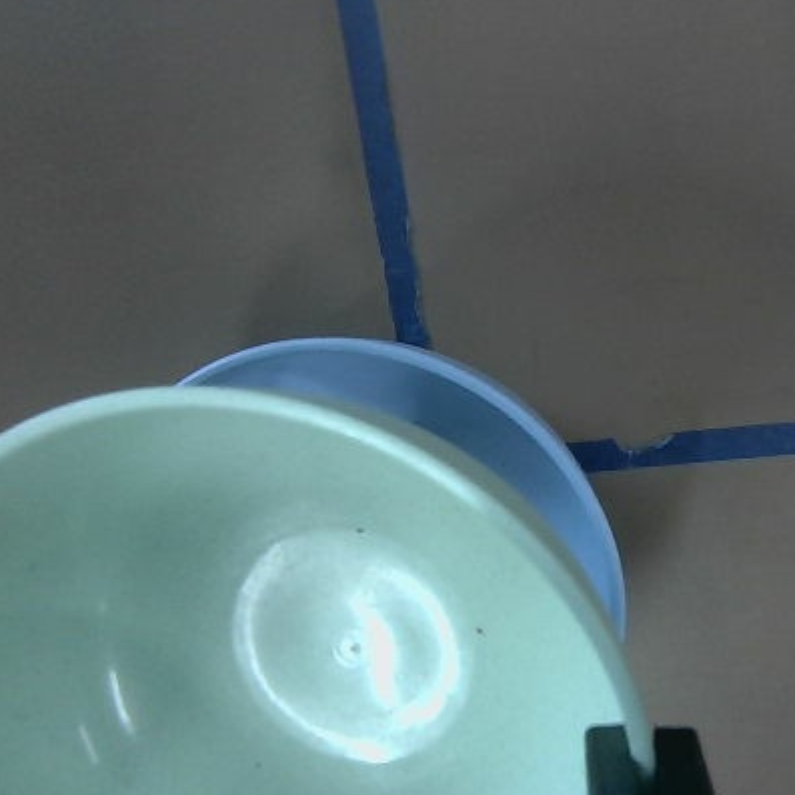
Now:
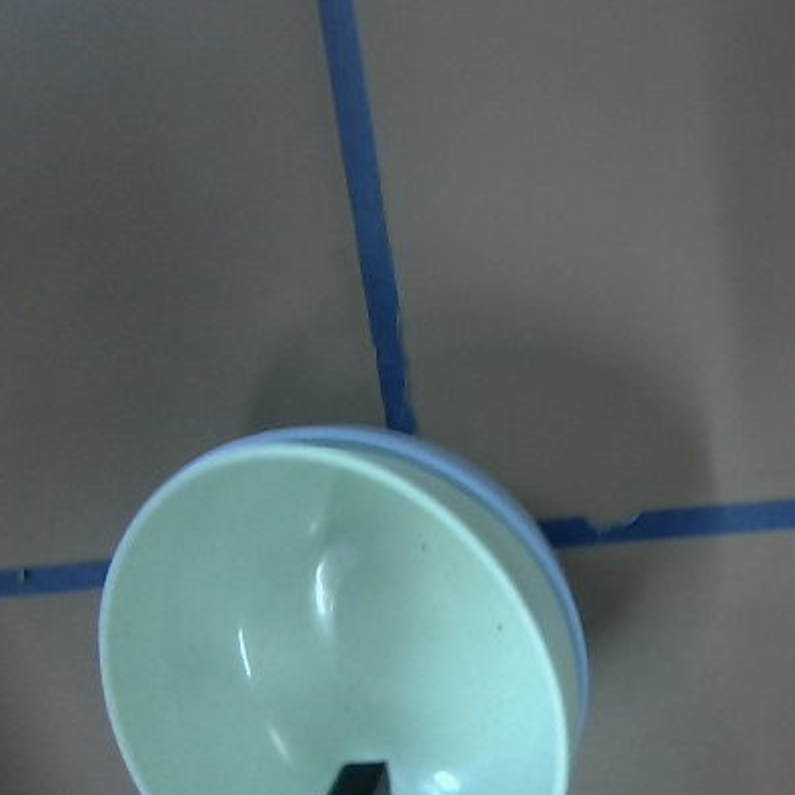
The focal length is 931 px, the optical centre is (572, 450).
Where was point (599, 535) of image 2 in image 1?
[630, 458]
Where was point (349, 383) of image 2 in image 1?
[356, 297]
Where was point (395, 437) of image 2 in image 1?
[406, 350]
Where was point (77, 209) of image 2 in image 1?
[49, 105]
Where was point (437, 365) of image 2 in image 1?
[452, 276]
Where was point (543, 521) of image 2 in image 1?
[571, 442]
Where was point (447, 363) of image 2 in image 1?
[463, 274]
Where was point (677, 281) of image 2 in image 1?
[717, 178]
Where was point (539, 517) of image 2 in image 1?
[567, 438]
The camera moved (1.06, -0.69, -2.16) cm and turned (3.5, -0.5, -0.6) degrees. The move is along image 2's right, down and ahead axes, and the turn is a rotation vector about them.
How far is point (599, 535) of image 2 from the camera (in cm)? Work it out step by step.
Same point in image 1: (630, 458)
Lens distortion: small
With the camera's turn undone = (630, 458) rotated by (-3.5, 0.5, 0.6) degrees = (638, 516)
Shift in x = 638 - 599 = 39 px
Pixels from centre = 638 - 572 = 66 px
Depth = (focal length * move right - pixels from centre * move ahead) / shift = (931 * 1.06 - 66 * (-2.16)) / 39 = (986.86 - (-142.56)) / 39 = 1129.42 / 39 = 29.0 cm
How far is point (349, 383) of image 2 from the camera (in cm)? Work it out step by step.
Same point in image 1: (356, 297)
Lens distortion: small
With the camera's turn undone = (356, 297) rotated by (-3.5, 0.5, 0.6) degrees = (368, 353)
Shift in y = 353 - 383 = -30 px
Pixels from centre = 353 - 450 = -97 px
Depth = (focal length * move down - pixels from centre * move ahead) / shift = (931 * (-0.69) - (-97) * (-2.16)) / (-30) = (-642.39 - 209.52) / (-30) = -851.91 / (-30) = 28.4 cm
